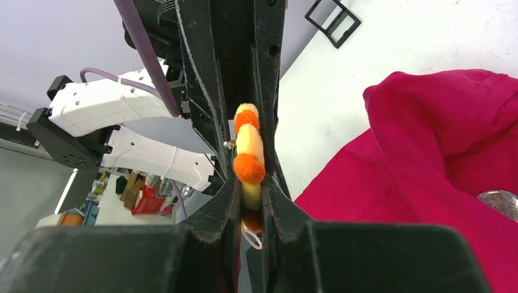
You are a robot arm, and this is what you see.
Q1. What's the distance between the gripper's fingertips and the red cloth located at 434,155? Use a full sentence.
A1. The gap from the gripper tips to the red cloth located at 434,155 is around 22.4 cm.

